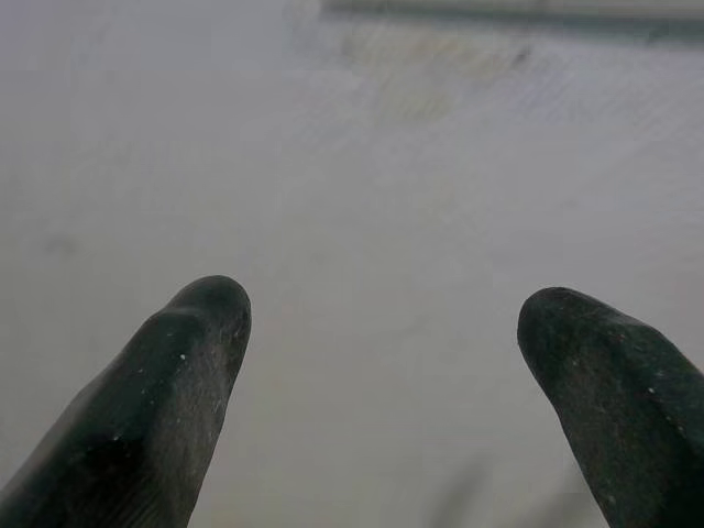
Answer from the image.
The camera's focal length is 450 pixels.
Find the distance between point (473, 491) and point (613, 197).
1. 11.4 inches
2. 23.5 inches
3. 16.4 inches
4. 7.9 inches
1. 11.4 inches
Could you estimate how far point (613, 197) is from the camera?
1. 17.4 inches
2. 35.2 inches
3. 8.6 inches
3. 8.6 inches
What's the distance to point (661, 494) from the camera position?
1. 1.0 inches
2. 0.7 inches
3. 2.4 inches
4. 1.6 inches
3. 2.4 inches
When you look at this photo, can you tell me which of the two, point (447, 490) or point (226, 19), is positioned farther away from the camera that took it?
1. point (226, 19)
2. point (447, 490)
2. point (447, 490)
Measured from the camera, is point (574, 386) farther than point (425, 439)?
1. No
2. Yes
1. No
